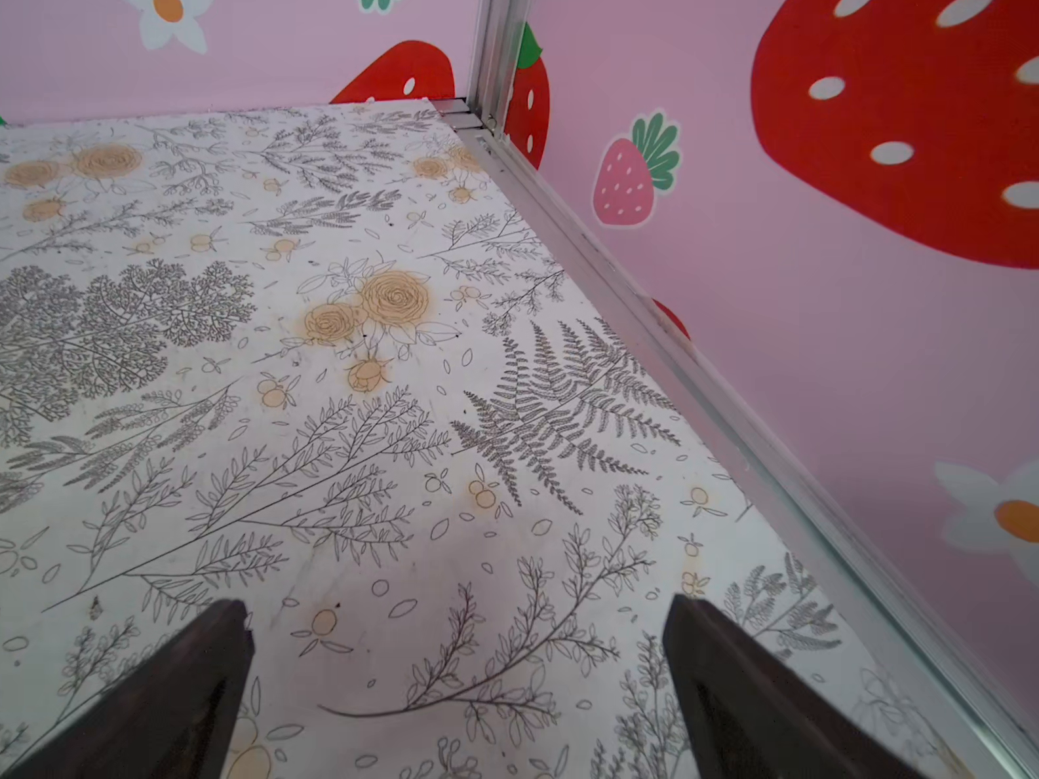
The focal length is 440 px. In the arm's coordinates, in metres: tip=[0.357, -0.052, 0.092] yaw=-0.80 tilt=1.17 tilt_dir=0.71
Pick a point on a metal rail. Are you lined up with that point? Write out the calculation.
Metal rail: at (719, 401)
Going straight down, the gripper lands at: (427, 689)
Gap right in the picture ≈ 0.175 m
Gap up in the picture ≈ 0.144 m
Picture right, in the arm's axes = (cos(yaw), sin(yaw)) = (cos(-0.80), sin(-0.80)) = (0.697, -0.717)
Picture up, in the arm's axes = (-sin(yaw), cos(yaw)) = (0.717, 0.697)
Move = gap right * picture right + gap up * picture up = 0.175 * (0.697, -0.717) + 0.144 * (0.717, 0.697) = (0.225, -0.025) m
New position = tip + move = (0.357, -0.052) + (0.225, -0.025) = (0.582, -0.077) m
Distance to move = sqrt(0.225^2 + (-0.025)^2) = 0.226 m
Lined up (within 0.02 m)? 0.226 >= 0.02, so no
